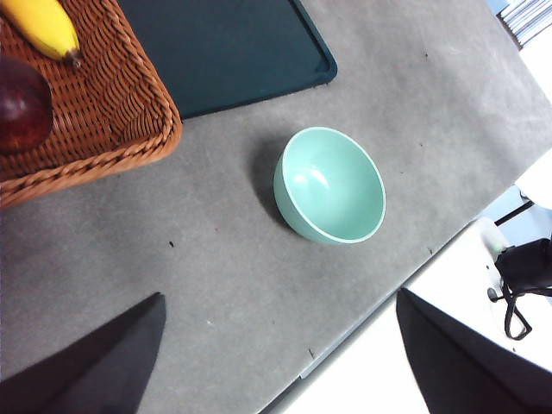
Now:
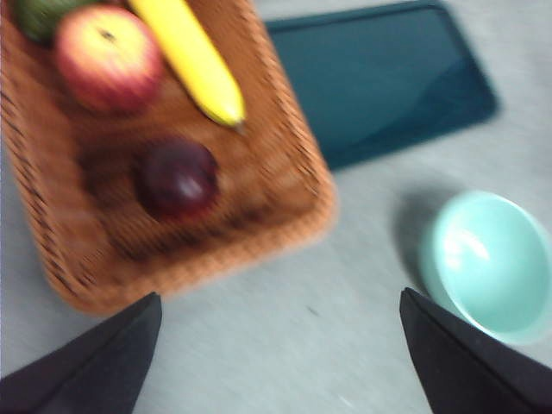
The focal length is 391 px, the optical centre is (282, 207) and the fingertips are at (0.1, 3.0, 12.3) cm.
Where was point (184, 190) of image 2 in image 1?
[9, 106]
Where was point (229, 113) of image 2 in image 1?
[63, 44]
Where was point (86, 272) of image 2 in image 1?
out of view
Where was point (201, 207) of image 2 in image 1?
[30, 126]
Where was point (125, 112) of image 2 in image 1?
out of view
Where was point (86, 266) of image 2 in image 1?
out of view
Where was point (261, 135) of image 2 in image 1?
[101, 70]
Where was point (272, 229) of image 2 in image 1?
[115, 152]
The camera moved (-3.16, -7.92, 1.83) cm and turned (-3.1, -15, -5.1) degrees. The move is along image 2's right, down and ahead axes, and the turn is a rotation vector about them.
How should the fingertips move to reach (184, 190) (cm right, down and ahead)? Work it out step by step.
In image 1: (9, 106)
Lens distortion: small
With the camera's turn undone = (9, 106) rotated by (3.1, 15, 5.1) degrees = (147, 80)
Disparity in y = 80 - 190 = -110 px
Pixels from centre = 80 - 207 = -127 px
Depth = (focal length * move down - pixels from centre * move ahead) / disparity = (391 * (-7.92) - (-127) * 1.83) / (-110) = (-3096.72 - (-232.41)) / (-110) = -2864.31 / (-110) = 26.0 cm
Right of the camera = (x - centre x) * depth / focal length = (184 - 282) * 26.0 / 391 = -6.5 cm
Down from the camera = (y - centre y) * depth / focal length = (190 - 207) * 26.0 / 391 = -1.1 cm
From the fingertips = (right, down, depth) - fingertips = (-6.5, -1.1, 26.0) - (0.1, 3.0, 12.3) = (-6.6, -4.1, 13.7) cm
Would closing now pinch that exact spot? no
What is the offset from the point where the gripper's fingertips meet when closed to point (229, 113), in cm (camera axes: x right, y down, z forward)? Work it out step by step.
In image 1: (63, 44)
Lens distortion: small
With the camera's turn undone = (63, 44) rotated by (3.1, 15, 5.1) degrees = (194, 23)
Disparity in y = 23 - 113 = -90 px
Pixels from centre = 23 - 207 = -184 px
Depth = (focal length * move down - pixels from centre * move ahead) / disparity = (391 * (-7.92) - (-184) * 1.83) / (-90) = (-3096.72 - (-336.72)) / (-90) = -2760 / (-90) = 30.7 cm
Right of the camera = (x - centre x) * depth / focal length = (229 - 282) * 30.7 / 391 = -4.2 cm
Down from the camera = (y - centre y) * depth / focal length = (113 - 207) * 30.7 / 391 = -7.4 cm
From the fingertips = (right, down, depth) - fingertips = (-4.2, -7.4, 30.7) - (0.1, 3.0, 12.3) = (-4.3, -10.4, 18.4) cm
Would closing now pinch that exact spot? no
